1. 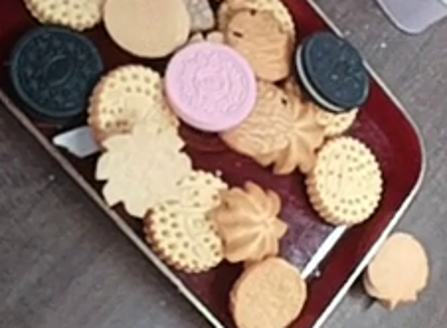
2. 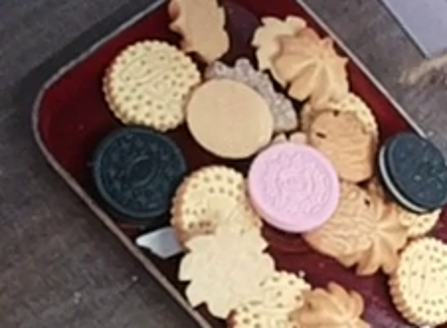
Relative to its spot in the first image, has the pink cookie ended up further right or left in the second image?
Right.
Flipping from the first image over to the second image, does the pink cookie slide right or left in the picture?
Right.
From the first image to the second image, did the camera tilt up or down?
Up.
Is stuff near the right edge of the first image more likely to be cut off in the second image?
Yes.
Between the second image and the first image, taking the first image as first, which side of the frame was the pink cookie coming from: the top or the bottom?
The top.
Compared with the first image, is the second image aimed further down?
No.
